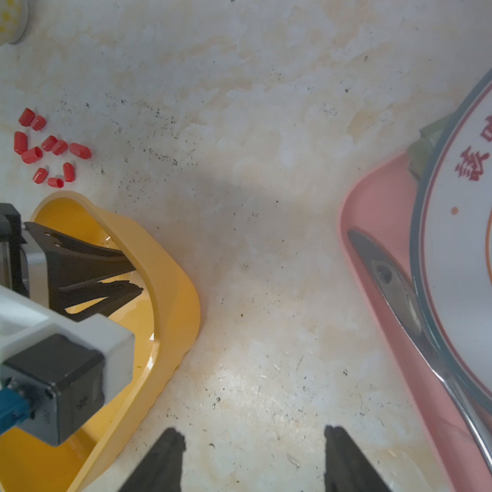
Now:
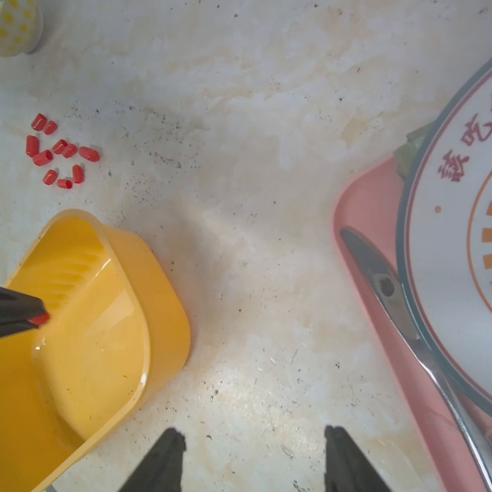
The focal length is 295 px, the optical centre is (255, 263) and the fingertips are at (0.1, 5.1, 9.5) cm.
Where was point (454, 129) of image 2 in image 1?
[474, 123]
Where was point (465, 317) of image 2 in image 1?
[482, 324]
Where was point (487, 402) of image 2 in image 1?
out of view
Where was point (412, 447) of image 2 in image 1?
[424, 459]
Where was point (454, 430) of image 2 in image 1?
[469, 441]
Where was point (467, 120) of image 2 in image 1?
[488, 113]
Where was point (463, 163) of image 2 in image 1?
[482, 160]
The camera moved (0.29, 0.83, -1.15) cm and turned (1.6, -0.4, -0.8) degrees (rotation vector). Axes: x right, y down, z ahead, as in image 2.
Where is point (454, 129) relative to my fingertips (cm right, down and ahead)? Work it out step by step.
Match in image 1: (474, 123)
Lens distortion: small
Corrected for the turn = (474, 123) rotated by (-1.6, 0.4, 0.8) degrees = (476, 135)
Parallax in x = 476 - 454 = 22 px
Pixels from centre = 476 - 255 = 221 px
Depth = (focal length * move right - pixels from centre * move ahead) / parallax = (295 * 0.29 - 221 * (-1.15)) / 22 = (85.55 - (-254.15)) / 22 = 339.7 / 22 = 15.4 cm
Right of the camera ~ 10.4 cm
Down from the camera ~ -6.6 cm
Offset = (right, down, depth) - fingertips = (10.4, -6.6, 15.4) - (0.1, 5.1, 9.5) = (10.3, -11.7, 5.9) cm
Between the fingers? no
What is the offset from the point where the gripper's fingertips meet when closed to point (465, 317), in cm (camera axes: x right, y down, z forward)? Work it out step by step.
Match in image 1: (482, 324)
Lens distortion: small
Corrected for the turn = (482, 324) rotated by (-1.6, 0.4, 0.8) degrees = (486, 336)
Parallax in x = 486 - 465 = 21 px
Pixels from centre = 486 - 255 = 231 px
Depth = (focal length * move right - pixels from centre * move ahead) / parallax = (295 * 0.29 - 231 * (-1.15)) / 21 = (85.55 - (-265.65)) / 21 = 351.2 / 21 = 16.7 cm
Right of the camera ~ 11.9 cm
Down from the camera ~ 2.8 cm
Offset = (right, down, depth) - fingertips = (11.9, 2.8, 16.7) - (0.1, 5.1, 9.5) = (11.8, -2.3, 7.2) cm
Between the fingers? no
